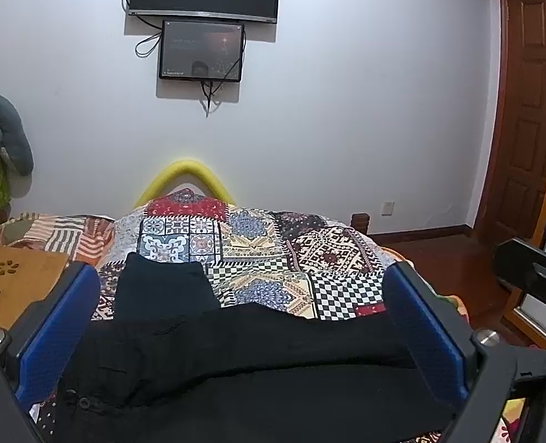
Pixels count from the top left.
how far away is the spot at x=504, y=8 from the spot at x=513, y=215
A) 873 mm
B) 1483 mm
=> B
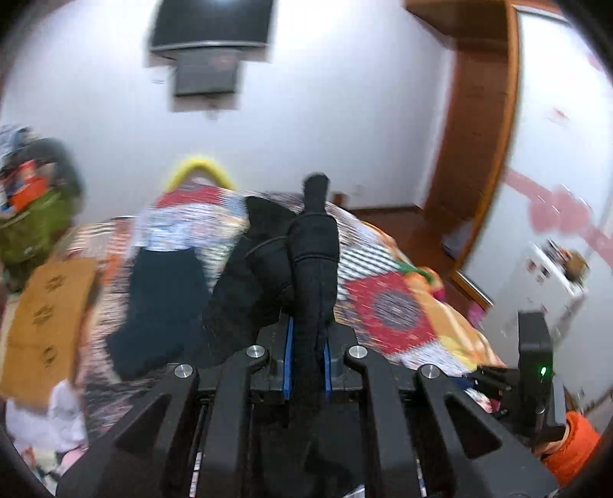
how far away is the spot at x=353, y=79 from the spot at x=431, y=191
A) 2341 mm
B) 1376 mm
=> B
